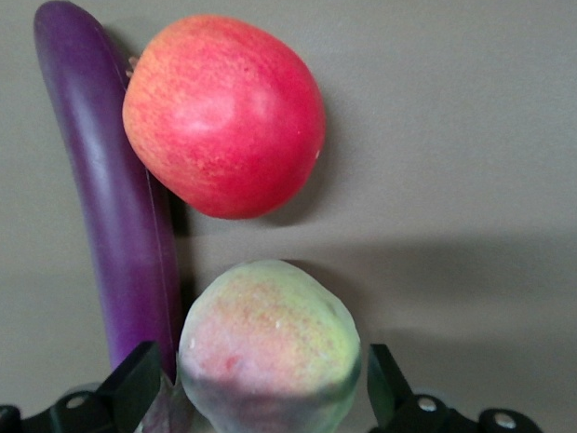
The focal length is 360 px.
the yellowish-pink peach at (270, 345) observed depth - 12.4 cm.
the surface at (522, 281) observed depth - 16.7 cm.
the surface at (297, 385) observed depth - 12.2 cm.
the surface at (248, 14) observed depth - 18.5 cm.
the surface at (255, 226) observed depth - 18.8 cm.
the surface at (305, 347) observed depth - 12.5 cm.
